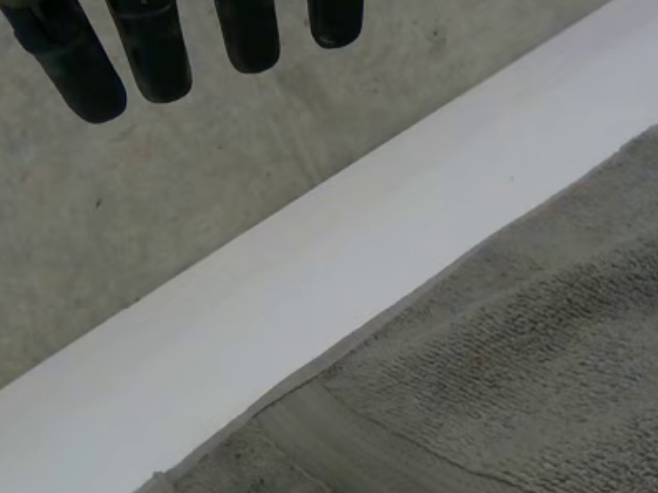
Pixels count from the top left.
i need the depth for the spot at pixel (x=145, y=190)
643 mm
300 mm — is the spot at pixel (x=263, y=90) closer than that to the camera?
no
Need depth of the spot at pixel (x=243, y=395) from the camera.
390 mm
